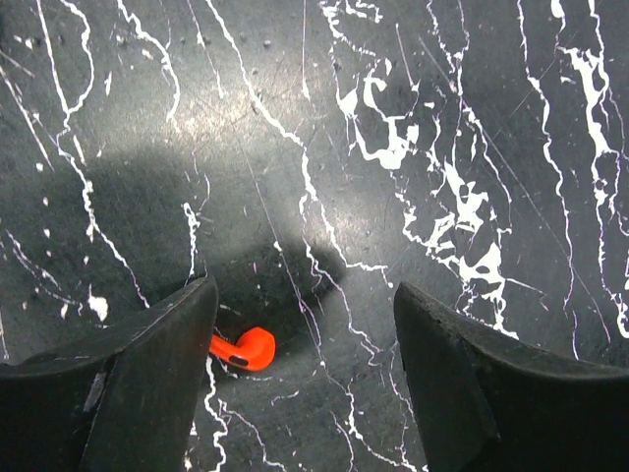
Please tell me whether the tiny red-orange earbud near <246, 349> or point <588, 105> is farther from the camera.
point <588, 105>
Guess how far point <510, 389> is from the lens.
about 6 centimeters
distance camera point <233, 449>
about 17 centimeters
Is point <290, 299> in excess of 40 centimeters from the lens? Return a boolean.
false
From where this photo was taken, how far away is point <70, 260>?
about 13 centimeters
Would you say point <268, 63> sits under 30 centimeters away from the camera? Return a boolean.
true
